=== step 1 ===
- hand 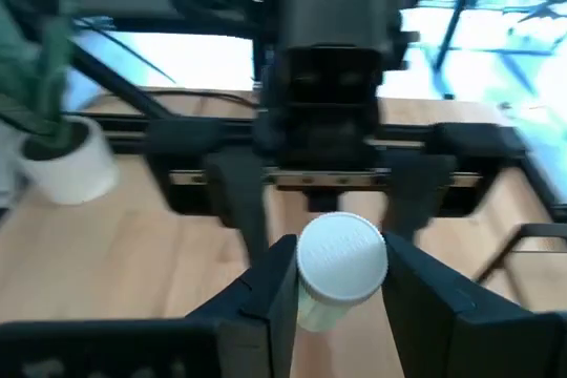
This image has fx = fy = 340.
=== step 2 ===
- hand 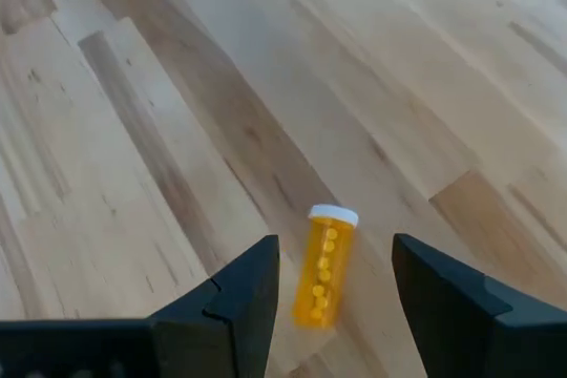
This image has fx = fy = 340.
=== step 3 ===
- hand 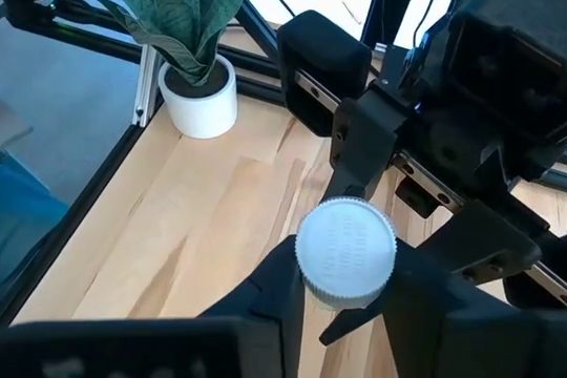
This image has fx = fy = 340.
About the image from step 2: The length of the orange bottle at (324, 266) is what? Estimated 68 mm.
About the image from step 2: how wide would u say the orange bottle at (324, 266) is About 24 mm, judging by the image.
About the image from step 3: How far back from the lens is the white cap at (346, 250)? Roughly 86 mm from the viewpoint.
